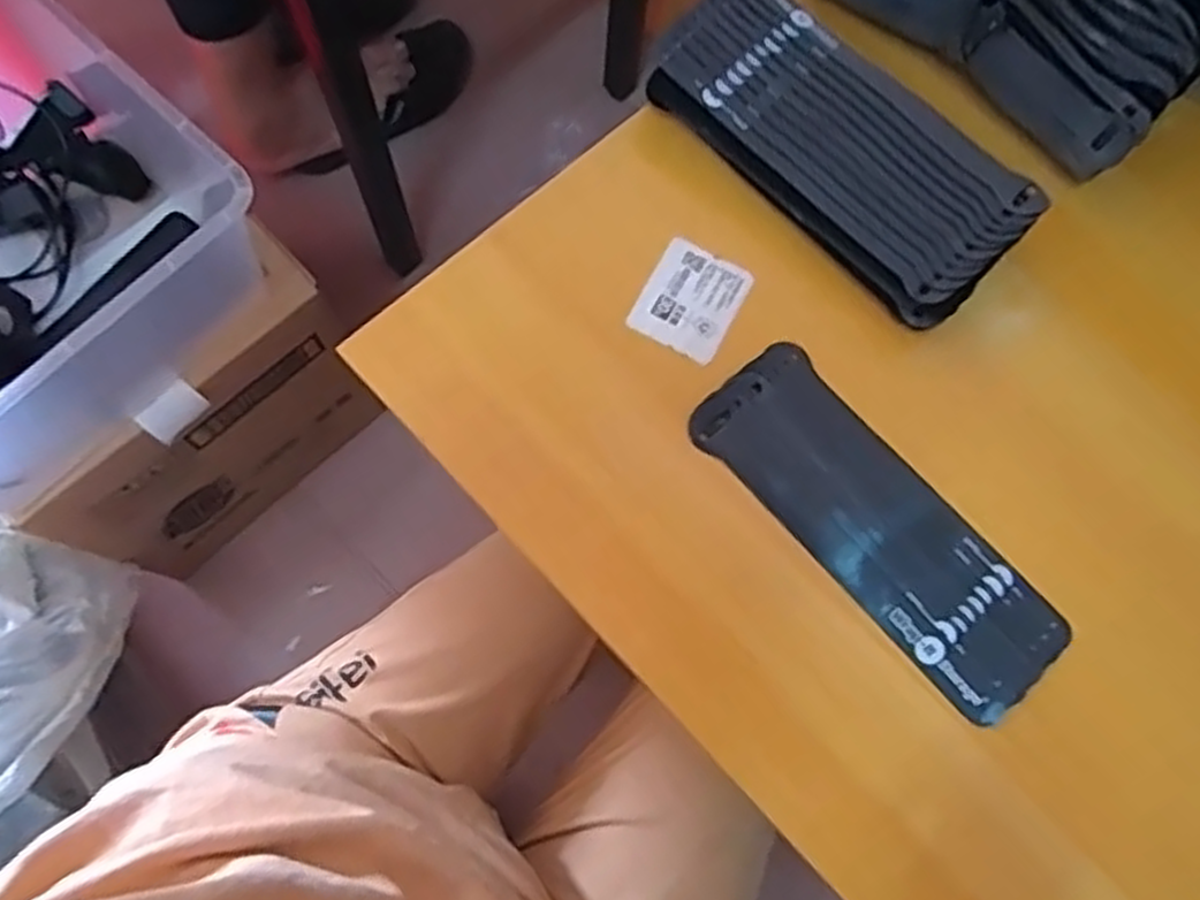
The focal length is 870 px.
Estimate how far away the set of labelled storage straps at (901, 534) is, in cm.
42.9
